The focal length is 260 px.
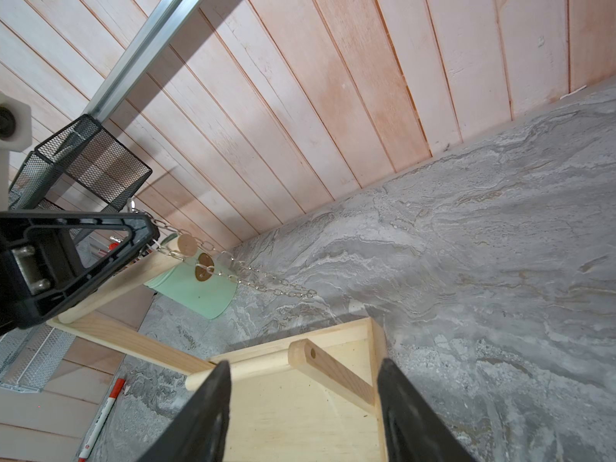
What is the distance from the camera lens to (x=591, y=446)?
187mm

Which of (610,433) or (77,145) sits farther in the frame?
(77,145)

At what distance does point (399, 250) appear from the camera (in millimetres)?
375

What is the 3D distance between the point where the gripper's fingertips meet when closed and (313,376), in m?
0.124

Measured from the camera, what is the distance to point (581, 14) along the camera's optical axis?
30.1 cm

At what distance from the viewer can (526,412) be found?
214 millimetres

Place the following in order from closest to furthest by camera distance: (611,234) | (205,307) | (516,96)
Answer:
(611,234), (516,96), (205,307)

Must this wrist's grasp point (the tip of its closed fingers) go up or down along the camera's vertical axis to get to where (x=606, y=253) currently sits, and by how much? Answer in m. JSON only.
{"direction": "up", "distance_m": 0.030}

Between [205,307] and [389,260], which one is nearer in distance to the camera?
[389,260]

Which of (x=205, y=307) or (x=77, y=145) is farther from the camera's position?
(x=205, y=307)

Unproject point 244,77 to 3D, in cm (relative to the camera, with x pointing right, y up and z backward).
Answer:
(-10.3, 23.1, -41.5)

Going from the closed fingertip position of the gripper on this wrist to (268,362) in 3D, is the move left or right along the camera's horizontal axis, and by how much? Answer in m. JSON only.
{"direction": "left", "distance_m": 0.032}

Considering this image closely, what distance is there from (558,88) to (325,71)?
1.058 ft

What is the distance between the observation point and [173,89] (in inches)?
17.50

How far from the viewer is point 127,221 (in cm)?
18.5

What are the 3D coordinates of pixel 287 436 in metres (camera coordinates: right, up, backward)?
(-0.025, -0.235, -0.318)

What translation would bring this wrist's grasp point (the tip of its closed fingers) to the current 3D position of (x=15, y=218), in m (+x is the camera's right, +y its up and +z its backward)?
(-0.177, 0.056, -0.059)

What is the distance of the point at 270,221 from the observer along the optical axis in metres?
0.634

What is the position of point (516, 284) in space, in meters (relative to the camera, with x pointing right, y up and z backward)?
(0.214, -0.051, -0.267)

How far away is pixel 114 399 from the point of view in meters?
0.604

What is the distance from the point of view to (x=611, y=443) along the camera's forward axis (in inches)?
7.22

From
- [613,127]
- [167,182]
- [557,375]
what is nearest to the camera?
[557,375]

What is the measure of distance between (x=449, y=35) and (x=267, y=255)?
0.463 metres

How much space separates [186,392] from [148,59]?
0.524 m

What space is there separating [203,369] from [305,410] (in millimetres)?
182

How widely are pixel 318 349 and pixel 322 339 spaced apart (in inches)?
5.46

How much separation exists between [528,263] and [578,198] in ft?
0.288
